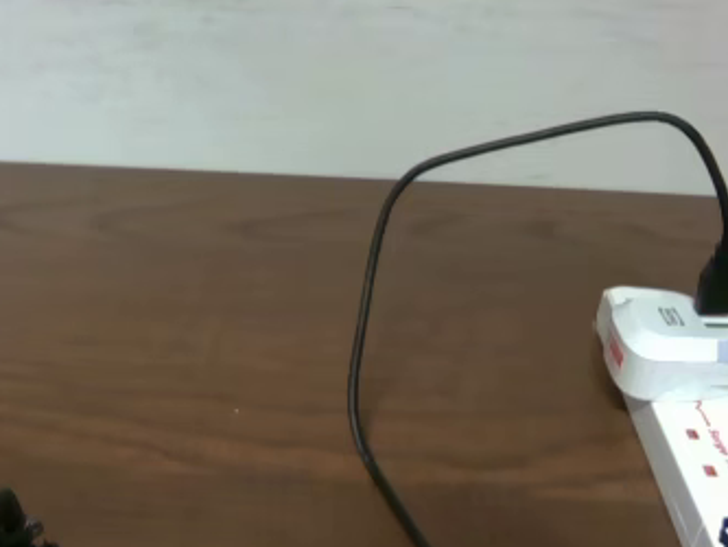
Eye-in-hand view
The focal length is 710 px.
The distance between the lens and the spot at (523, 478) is 12.6 inches.
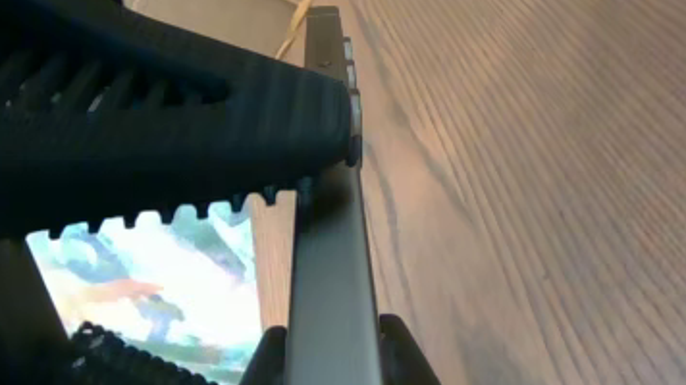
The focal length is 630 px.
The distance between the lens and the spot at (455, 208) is 13.9 inches.
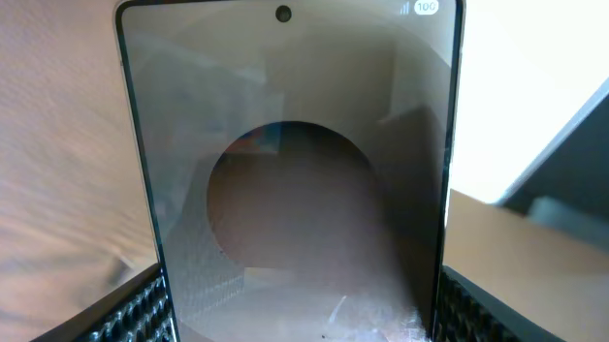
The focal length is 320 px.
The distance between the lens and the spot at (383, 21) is 2.7 inches.
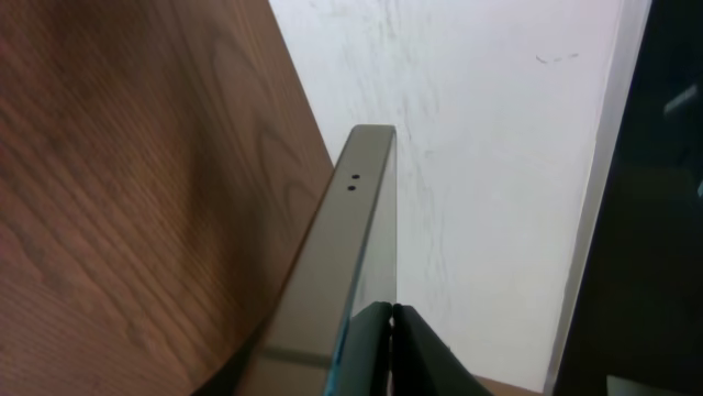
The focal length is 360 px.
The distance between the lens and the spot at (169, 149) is 12.7 inches.
